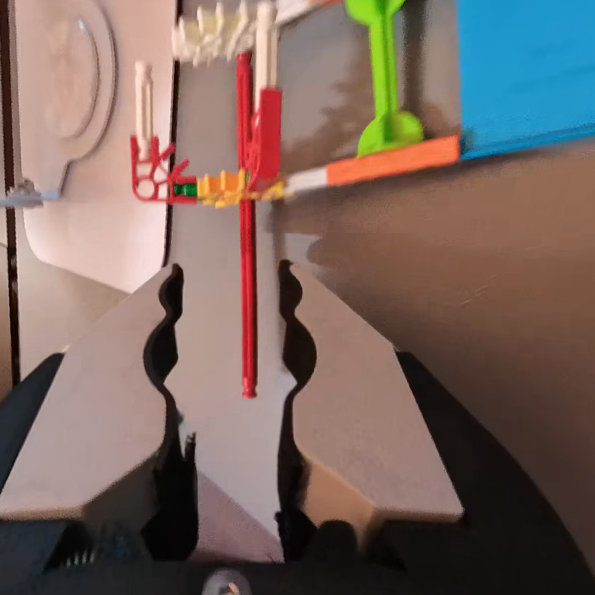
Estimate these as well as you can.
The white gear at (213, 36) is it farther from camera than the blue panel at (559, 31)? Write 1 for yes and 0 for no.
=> 1
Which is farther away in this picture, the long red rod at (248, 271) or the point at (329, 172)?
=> The long red rod at (248, 271) is deeper.
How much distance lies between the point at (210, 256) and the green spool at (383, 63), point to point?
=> 103 millimeters
